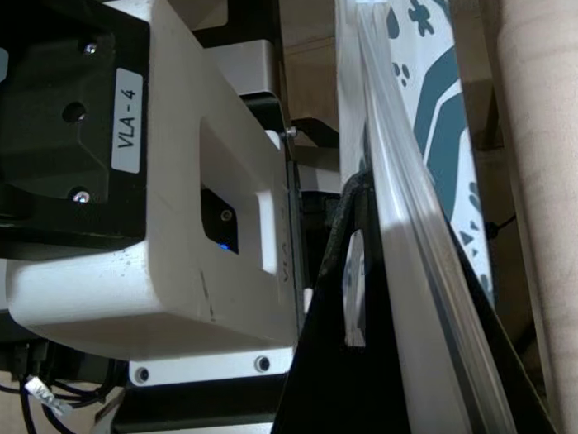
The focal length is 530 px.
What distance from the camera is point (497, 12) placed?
296mm

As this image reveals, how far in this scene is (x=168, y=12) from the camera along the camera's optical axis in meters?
0.242

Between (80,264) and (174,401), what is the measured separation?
25.2cm

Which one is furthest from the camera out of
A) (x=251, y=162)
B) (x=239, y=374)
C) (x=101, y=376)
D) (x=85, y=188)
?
(x=101, y=376)

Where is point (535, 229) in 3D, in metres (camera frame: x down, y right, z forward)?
(0.006, 0.128, 0.267)

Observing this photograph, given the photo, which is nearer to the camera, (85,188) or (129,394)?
(85,188)

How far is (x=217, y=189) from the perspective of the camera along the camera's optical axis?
0.383 meters

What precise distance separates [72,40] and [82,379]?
0.326m

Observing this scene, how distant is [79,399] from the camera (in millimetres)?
446

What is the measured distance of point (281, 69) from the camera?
48.4 cm

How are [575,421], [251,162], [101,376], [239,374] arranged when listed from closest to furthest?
[575,421] → [251,162] → [239,374] → [101,376]

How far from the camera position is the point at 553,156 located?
256 millimetres

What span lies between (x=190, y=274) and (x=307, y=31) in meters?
1.064

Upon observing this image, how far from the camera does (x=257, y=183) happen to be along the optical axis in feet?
1.239

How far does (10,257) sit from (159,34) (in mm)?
105

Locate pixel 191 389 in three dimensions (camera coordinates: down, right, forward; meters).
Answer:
(0.131, -0.073, 0.420)

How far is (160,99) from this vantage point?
222 mm

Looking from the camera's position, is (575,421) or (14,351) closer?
(575,421)

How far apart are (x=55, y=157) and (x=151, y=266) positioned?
0.165 feet

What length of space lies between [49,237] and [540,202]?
0.222 meters

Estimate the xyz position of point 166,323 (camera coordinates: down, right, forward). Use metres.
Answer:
(0.046, -0.052, 0.238)

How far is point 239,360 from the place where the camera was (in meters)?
0.411

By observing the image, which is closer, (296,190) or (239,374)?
(239,374)
